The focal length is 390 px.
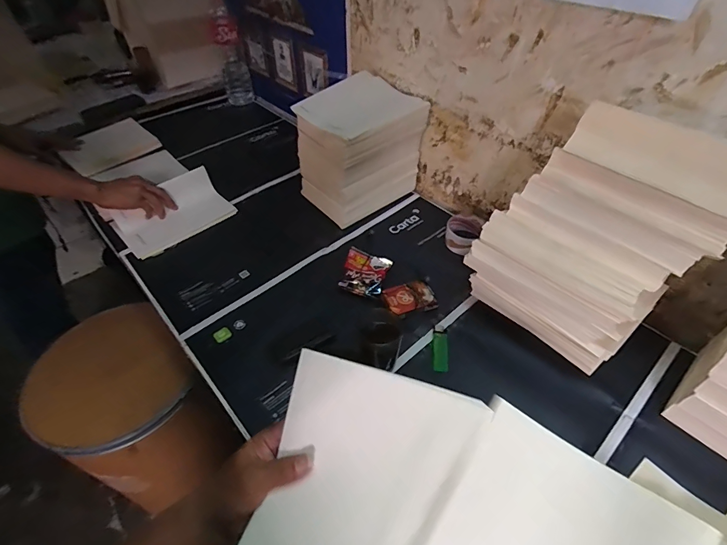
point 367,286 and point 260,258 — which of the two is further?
point 260,258

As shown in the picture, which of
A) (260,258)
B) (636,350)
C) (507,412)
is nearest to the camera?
(507,412)

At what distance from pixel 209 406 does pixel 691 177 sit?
93.8 centimetres

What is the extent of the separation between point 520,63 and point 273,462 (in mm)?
668

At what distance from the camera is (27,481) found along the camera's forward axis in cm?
131.6

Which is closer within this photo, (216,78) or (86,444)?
(86,444)

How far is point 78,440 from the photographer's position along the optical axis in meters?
0.78

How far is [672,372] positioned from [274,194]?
86.6 cm

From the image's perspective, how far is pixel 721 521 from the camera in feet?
1.48

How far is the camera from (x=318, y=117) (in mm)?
794

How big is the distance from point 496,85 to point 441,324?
1.391ft

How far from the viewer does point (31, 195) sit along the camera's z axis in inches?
30.23

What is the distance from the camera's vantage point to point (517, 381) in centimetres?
61.4

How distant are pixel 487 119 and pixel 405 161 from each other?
0.20m

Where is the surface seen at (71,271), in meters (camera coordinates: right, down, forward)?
(-1.447, -0.006, 1.913)

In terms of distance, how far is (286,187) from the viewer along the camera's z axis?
38.63 inches

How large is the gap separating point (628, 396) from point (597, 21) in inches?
20.99

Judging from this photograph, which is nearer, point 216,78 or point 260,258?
point 260,258

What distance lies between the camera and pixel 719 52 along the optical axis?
0.45 meters

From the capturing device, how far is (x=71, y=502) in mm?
1315

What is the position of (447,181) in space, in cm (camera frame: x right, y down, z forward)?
(19.0, -20.4, 87.0)

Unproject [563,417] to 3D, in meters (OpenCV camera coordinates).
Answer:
(0.293, 0.212, 0.564)

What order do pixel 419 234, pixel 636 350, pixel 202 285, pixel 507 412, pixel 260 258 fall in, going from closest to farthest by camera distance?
pixel 507 412
pixel 636 350
pixel 202 285
pixel 419 234
pixel 260 258
